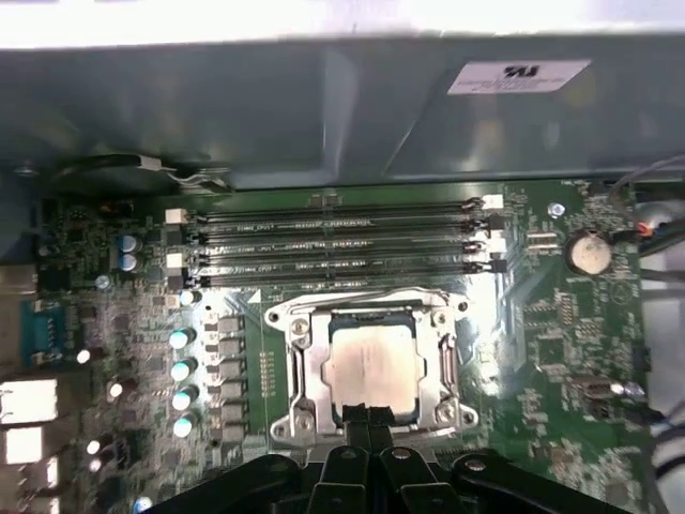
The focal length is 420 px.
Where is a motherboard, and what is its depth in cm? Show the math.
Pixel: (169, 293)
Edge pixels: (22, 347), (644, 346)
Size in the image = √((644 − 22)² + (347 − 346)²) = 622 px
Actual size ≈ 31.0 cm
Depth = focal length × actual size / size in the image = 420 × 31.0 / 622 = 20.9 cm
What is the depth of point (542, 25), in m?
0.086
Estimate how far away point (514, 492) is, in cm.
9.8
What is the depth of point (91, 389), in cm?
20.7
